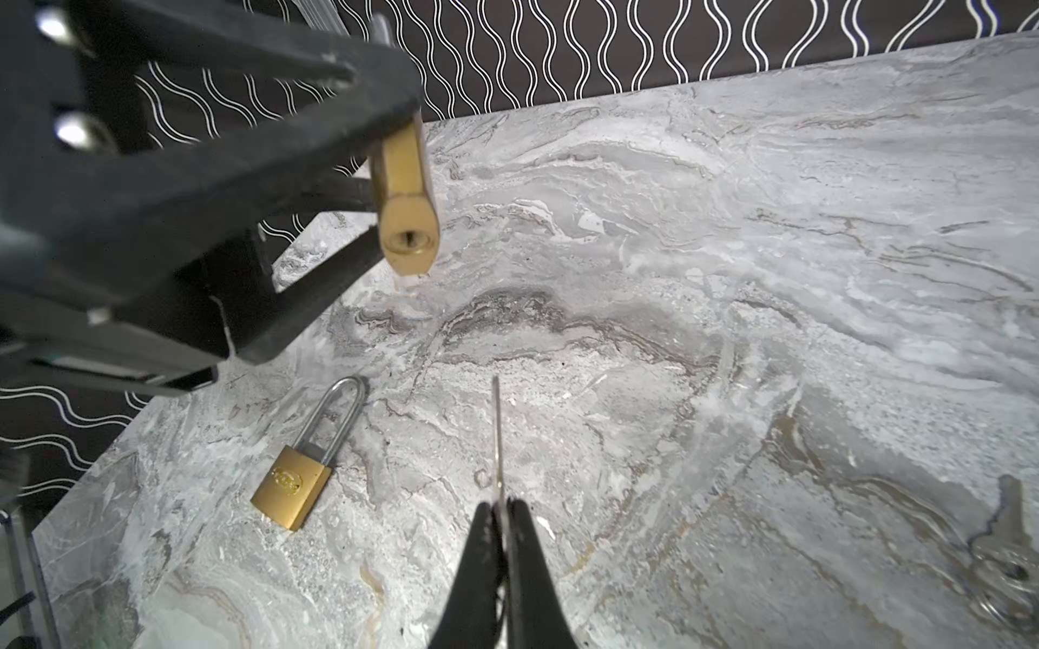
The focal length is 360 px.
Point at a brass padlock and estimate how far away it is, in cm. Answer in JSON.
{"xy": [406, 214], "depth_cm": 9.5}
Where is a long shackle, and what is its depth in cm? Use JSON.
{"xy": [293, 485], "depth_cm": 28.0}
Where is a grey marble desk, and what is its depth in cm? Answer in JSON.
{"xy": [731, 225], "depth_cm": 28.7}
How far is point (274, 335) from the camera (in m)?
0.113
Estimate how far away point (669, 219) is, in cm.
31.3
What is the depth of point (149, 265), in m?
0.064
